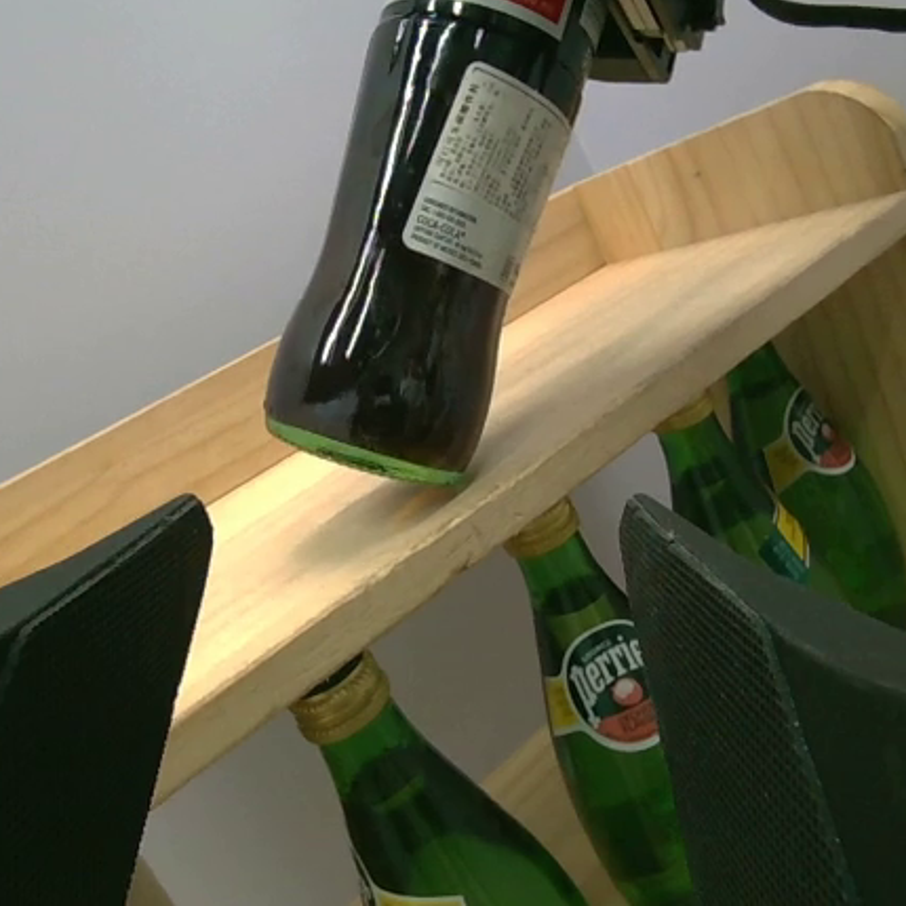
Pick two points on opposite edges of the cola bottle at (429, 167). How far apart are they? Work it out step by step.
Real size: about 5.6 cm
Edges: (348, 143), (544, 202)
Size in the image = sqrt((544 - 348)^2 + (202 - 143)^2) = 205 px
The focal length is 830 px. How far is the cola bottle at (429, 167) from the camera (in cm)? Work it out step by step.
Depth = focal length * real size / size in the image = 830 * 5.6 / 205 = 22.7 cm
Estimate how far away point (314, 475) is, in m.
0.338
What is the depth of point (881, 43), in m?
0.445
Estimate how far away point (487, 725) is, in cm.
51.9
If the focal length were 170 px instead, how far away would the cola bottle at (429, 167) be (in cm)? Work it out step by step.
Depth = focal length * real size / size in the image = 170 * 5.6 / 205 = 4.6 cm
